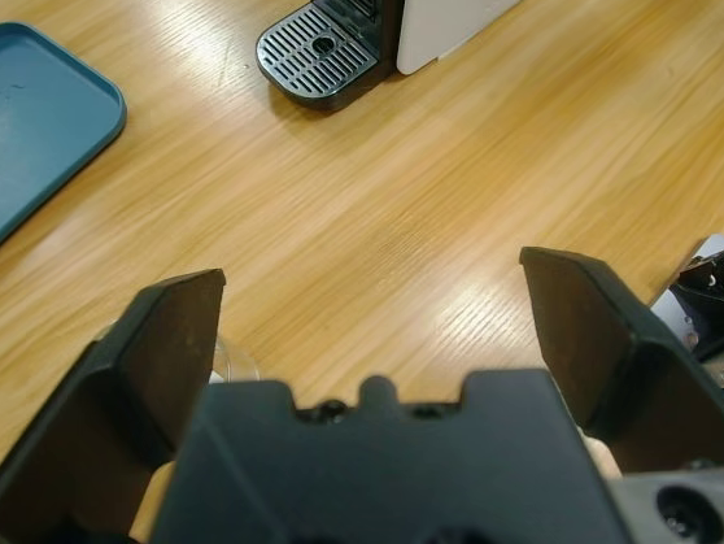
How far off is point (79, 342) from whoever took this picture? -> 26.0 cm
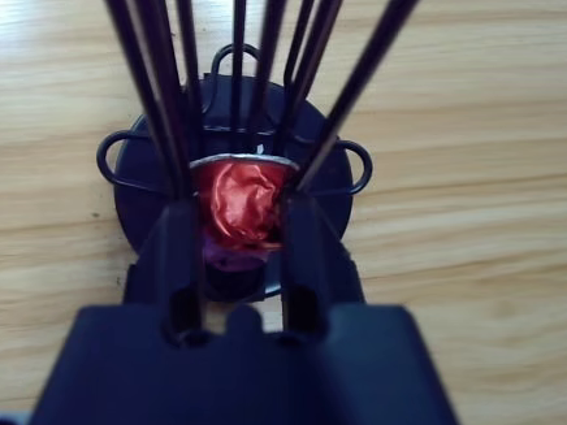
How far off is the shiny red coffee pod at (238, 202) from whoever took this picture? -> 11.9 cm
